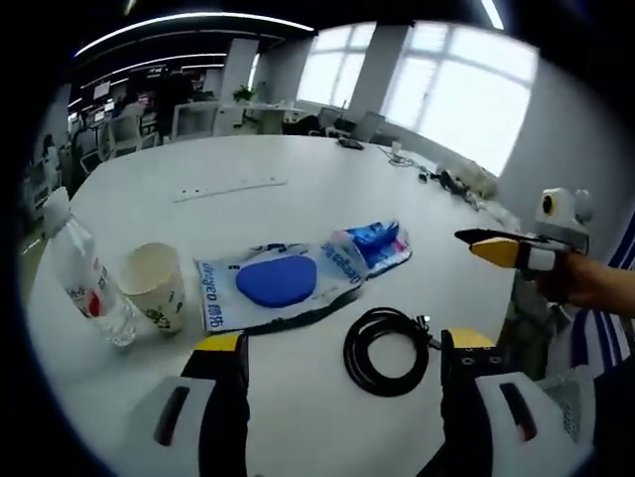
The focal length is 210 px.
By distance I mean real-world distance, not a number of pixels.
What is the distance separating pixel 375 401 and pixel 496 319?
0.30m

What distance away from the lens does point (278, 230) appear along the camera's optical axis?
35.2cm

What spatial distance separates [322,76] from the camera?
9.739 feet

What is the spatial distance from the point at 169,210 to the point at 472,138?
2.46 m

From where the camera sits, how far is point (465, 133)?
67.55 inches

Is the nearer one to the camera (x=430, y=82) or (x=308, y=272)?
(x=308, y=272)

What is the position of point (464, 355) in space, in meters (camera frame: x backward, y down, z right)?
(-0.075, 0.051, 0.059)

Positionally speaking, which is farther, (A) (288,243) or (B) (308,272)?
(A) (288,243)

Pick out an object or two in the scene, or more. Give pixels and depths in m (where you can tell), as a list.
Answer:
- blue packet [375, 243]: 0.354 m
- paper cup [154, 286]
- water bottle [84, 273]
- white table [298, 159]: 0.687 m
- coiled black cable [387, 350]

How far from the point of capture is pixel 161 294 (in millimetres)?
131

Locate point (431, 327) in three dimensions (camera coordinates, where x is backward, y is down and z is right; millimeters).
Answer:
(-265, 118, 134)

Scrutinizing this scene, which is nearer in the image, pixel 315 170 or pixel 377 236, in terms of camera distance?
pixel 377 236

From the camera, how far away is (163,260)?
147 millimetres

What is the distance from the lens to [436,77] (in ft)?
5.49

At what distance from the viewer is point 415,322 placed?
251 mm

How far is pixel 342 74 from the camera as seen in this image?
266.6cm

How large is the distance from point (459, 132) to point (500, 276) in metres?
2.07

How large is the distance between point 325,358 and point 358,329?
5.3 centimetres
